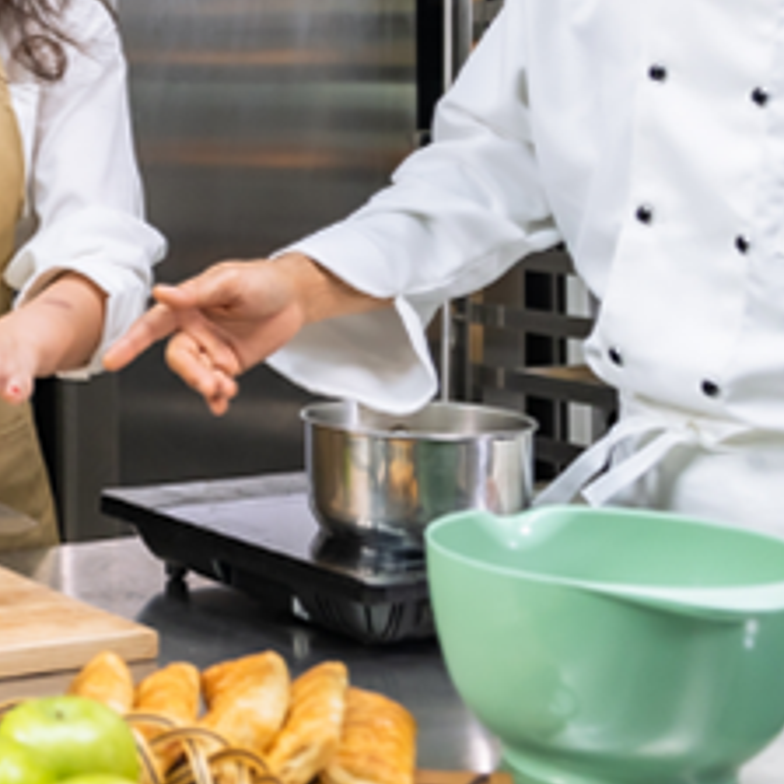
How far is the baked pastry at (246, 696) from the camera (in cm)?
109.3
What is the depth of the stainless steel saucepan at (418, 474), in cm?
137.8
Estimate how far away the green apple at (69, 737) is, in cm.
90.8
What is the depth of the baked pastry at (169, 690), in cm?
111.0
